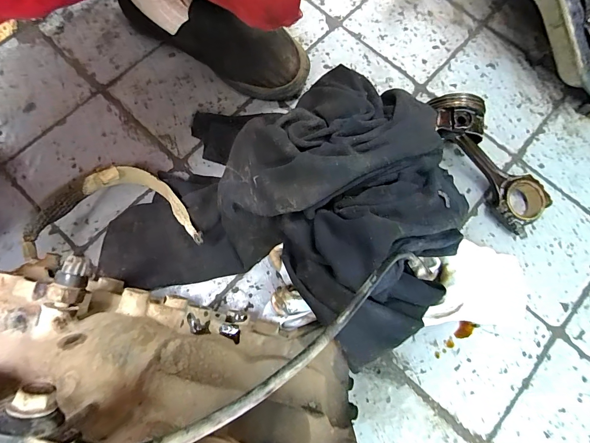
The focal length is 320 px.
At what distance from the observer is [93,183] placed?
364mm

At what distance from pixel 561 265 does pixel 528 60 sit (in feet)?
0.973

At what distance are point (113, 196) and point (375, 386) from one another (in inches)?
14.65

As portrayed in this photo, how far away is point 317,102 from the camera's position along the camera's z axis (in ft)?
1.070

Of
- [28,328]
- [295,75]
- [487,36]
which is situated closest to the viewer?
[28,328]

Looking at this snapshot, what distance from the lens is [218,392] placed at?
0.224 metres

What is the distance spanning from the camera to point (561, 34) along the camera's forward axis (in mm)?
416

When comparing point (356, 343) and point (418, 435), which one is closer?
point (356, 343)

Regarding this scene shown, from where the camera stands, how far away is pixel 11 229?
369 mm

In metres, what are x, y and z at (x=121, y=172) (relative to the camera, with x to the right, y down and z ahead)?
(-0.205, -0.058, 0.374)

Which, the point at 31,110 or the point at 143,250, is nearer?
the point at 143,250

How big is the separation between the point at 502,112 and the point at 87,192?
0.545 meters

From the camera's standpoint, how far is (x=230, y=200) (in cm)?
30.0

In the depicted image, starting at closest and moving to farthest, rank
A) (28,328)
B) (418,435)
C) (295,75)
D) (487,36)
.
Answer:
(28,328)
(418,435)
(295,75)
(487,36)

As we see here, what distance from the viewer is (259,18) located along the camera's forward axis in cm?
32.6

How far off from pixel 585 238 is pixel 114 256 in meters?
0.555

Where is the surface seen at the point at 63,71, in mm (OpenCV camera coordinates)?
(-315, -204, 426)

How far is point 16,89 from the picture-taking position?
16.28 inches

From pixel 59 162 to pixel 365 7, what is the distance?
1.573ft

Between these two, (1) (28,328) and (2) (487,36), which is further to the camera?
(2) (487,36)

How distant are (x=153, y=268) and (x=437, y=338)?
1.071ft

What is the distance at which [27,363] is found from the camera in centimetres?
21.3

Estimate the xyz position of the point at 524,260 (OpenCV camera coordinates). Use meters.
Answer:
(0.274, 0.046, 0.389)
